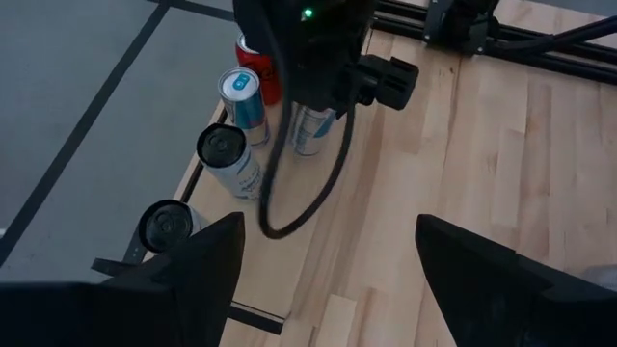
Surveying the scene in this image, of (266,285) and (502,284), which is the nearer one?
(502,284)

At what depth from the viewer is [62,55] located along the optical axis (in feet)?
5.464

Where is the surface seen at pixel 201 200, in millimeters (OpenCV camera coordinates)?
(-167, 37, 476)

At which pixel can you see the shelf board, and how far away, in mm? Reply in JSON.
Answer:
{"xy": [301, 177], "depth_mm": 493}

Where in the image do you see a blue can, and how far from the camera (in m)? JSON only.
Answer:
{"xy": [241, 96], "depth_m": 0.390}

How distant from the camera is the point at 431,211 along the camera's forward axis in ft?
1.710

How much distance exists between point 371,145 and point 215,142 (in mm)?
311

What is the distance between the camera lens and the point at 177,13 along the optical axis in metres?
1.785

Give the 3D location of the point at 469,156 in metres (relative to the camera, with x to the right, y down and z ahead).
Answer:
(0.288, -0.036, 0.560)

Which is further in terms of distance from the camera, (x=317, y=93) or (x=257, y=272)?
(x=257, y=272)

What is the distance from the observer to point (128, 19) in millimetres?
1769

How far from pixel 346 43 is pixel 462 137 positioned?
0.395m

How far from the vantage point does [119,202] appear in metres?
1.360

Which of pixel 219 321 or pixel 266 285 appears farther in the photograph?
pixel 266 285

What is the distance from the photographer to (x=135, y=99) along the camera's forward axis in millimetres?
1562

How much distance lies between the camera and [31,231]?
131.2cm

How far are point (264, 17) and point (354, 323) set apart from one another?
418 millimetres

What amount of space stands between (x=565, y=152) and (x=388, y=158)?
328 millimetres

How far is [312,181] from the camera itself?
491 mm
